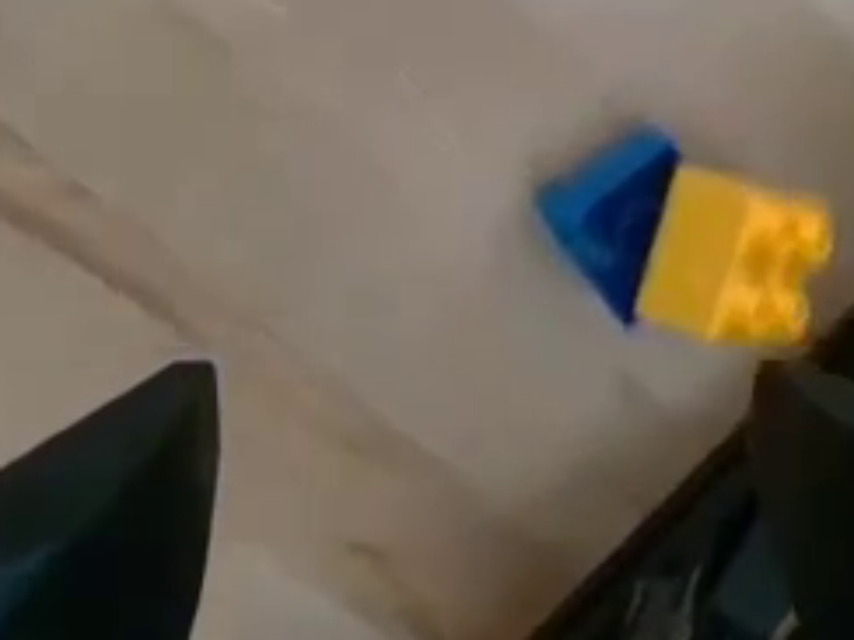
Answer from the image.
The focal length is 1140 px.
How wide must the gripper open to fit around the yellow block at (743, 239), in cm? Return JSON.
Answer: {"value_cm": 3.2}
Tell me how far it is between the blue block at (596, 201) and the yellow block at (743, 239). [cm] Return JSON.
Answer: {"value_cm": 3.5}
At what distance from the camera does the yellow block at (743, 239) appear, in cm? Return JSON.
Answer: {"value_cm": 22.5}
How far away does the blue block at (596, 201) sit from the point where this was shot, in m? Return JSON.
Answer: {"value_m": 0.247}
